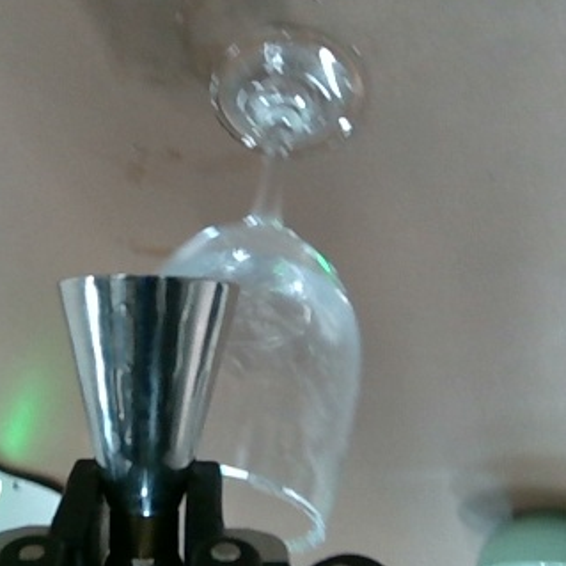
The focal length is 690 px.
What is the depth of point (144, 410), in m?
0.138
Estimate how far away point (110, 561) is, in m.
0.140
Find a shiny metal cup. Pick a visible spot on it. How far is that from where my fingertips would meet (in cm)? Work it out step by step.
Where the fingertips would meet: pixel (145, 528), depth ≈ 16.4 cm
Shiny metal cup: pixel (149, 332), depth ≈ 13.7 cm
Forward = object depth - fingertip depth = 13.7 - 16.4 = -2.7 cm
Right of the fingertips ≈ 0.3 cm
Down from the fingertips ≈ -4.9 cm
Total distance = √(forward² + right² + down²) = √((-2.7)² + 0.3² + (-4.9)²) = 5.6 cm
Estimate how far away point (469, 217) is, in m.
0.350
